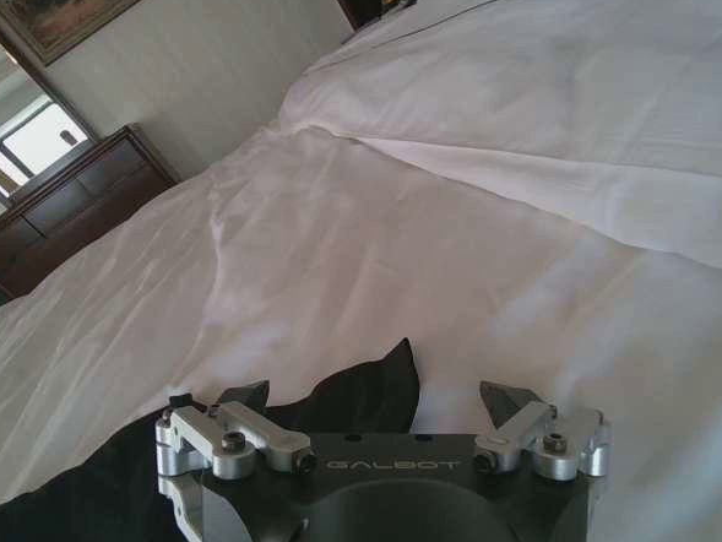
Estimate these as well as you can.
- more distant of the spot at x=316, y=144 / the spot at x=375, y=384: The spot at x=316, y=144.
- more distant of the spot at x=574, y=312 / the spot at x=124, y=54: The spot at x=124, y=54.
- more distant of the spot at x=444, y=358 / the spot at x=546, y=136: The spot at x=546, y=136.
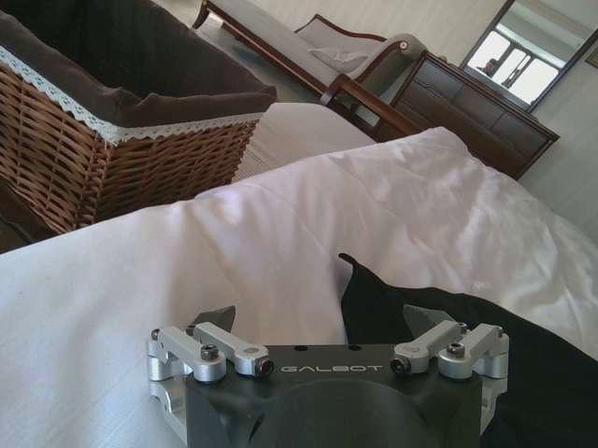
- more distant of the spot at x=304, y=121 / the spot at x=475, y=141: The spot at x=475, y=141.
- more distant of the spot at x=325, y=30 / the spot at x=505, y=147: The spot at x=325, y=30.
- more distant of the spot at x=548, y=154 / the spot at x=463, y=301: The spot at x=548, y=154.
